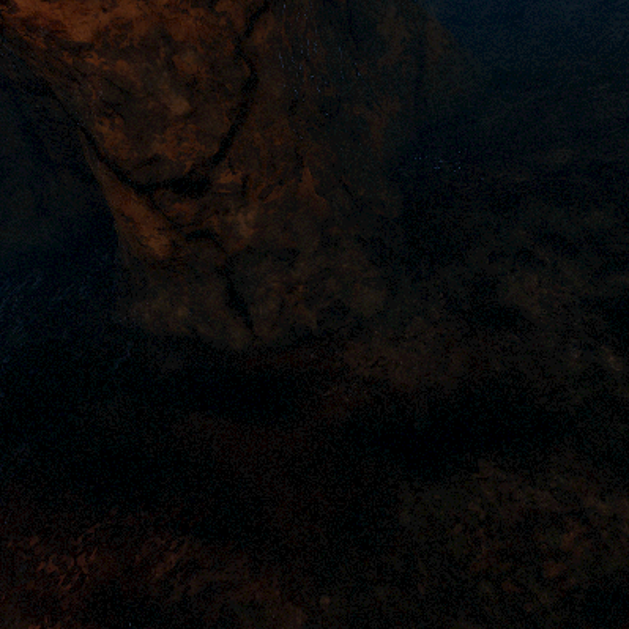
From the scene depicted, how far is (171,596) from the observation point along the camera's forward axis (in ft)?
8.14

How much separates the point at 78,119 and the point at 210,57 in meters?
1.02

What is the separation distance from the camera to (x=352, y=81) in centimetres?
447

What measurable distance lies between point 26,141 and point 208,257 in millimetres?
2922

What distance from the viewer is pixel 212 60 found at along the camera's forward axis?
273 cm

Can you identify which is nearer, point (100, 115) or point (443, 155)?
point (100, 115)

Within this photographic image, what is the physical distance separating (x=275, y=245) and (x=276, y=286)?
27 centimetres

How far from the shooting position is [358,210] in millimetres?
3417

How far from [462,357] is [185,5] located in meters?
2.54

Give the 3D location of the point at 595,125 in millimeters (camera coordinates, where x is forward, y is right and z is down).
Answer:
(4475, 2555, -1741)

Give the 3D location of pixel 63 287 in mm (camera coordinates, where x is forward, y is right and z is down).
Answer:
(4655, -2348, -273)

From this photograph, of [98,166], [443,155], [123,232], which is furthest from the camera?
[443,155]

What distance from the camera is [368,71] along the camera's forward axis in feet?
15.5

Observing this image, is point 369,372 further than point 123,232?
No

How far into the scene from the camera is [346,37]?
14.8 ft

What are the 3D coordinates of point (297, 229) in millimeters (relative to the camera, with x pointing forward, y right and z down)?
(3215, -114, -566)

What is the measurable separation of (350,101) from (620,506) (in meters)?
3.53

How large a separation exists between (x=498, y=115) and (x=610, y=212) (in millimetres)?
2200

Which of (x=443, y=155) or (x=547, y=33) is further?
(x=547, y=33)

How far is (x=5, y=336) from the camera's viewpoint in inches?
170

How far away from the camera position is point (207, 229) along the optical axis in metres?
3.09

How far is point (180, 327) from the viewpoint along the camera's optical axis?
3654mm

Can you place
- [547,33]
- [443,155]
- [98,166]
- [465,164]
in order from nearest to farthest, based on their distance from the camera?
[98,166]
[465,164]
[443,155]
[547,33]
